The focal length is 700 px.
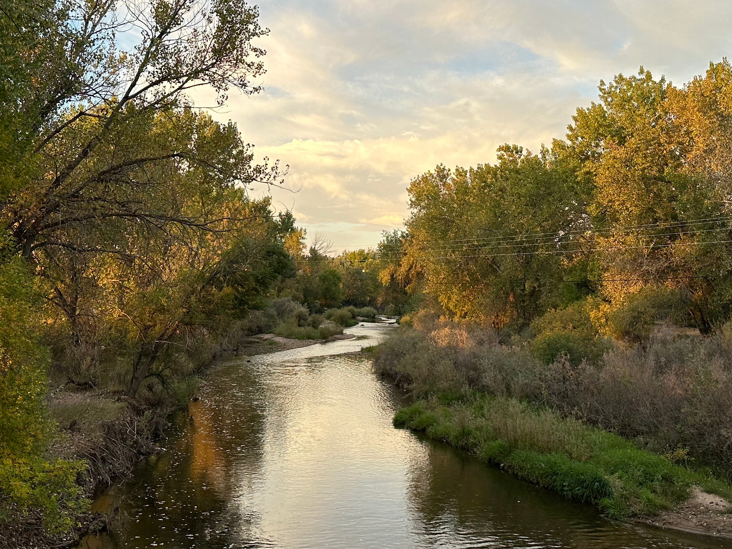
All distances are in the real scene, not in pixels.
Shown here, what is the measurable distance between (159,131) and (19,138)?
598cm

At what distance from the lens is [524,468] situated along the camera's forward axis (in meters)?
24.4

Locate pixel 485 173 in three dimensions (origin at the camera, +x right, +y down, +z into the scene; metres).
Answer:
(12.03, -10.35, 69.89)

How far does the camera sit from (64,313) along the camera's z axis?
26.4 metres

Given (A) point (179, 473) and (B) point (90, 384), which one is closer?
(A) point (179, 473)

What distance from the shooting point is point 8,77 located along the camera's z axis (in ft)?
49.2

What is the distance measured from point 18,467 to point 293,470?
447 inches

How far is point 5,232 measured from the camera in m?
16.6

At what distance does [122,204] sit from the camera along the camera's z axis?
796 inches

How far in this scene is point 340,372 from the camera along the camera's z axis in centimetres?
4868

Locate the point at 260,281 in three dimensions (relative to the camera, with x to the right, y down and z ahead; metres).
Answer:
(-6.32, 0.33, 42.20)

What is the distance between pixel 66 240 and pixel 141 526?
8.46 meters

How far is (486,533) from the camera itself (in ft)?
63.4

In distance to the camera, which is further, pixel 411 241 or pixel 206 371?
pixel 411 241

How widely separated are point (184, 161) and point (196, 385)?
17.6m

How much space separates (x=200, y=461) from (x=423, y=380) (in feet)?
48.9

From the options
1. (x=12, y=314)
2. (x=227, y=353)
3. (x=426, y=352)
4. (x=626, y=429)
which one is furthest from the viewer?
(x=227, y=353)

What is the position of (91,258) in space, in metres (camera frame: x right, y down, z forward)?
(-8.89, -0.57, 22.67)

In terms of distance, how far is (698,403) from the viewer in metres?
23.4

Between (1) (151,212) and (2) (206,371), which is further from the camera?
(2) (206,371)

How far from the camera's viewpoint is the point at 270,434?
29.7 metres

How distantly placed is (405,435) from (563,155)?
125 ft

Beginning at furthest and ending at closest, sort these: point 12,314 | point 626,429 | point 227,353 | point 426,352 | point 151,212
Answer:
point 227,353 → point 426,352 → point 626,429 → point 151,212 → point 12,314
